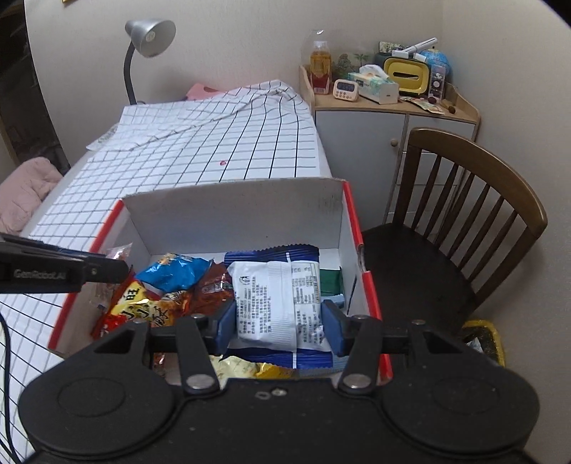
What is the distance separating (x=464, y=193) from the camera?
1.955 ft

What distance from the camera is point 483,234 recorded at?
0.571 meters

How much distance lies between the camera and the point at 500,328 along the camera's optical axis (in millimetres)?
622

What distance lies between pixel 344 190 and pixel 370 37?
909mm

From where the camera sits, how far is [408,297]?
0.638 m

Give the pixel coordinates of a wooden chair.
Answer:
(464,221)

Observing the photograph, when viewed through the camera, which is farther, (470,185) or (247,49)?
(247,49)

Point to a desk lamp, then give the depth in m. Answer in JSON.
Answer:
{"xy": [143, 46], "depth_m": 0.541}

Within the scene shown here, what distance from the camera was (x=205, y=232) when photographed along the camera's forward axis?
0.333 m

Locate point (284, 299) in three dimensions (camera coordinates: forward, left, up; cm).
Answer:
(13.9, -0.2, -3.0)

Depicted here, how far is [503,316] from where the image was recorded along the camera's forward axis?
2.021ft

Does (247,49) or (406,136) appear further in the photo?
(247,49)

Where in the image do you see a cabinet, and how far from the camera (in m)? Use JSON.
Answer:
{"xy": [385, 107], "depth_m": 0.680}

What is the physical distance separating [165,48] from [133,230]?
2.290 feet

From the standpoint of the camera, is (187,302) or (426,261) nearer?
(187,302)

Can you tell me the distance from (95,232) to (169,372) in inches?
13.23

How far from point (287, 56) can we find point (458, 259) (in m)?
0.933

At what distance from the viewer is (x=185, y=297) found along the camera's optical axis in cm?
28.0

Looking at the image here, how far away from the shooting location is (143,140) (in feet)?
2.209

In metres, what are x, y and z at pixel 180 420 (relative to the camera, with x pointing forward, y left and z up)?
(0.043, 0.021, -0.036)
